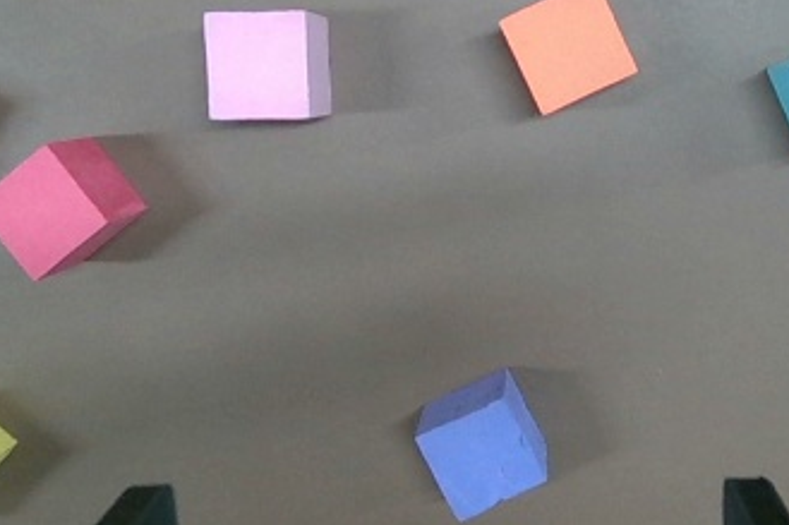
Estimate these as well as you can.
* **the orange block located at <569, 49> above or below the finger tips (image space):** above
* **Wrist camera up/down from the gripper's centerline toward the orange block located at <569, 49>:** up
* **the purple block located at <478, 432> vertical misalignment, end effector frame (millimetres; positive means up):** -146
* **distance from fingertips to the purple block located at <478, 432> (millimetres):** 394
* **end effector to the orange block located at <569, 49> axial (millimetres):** 367
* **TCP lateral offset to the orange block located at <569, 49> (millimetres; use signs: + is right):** +45
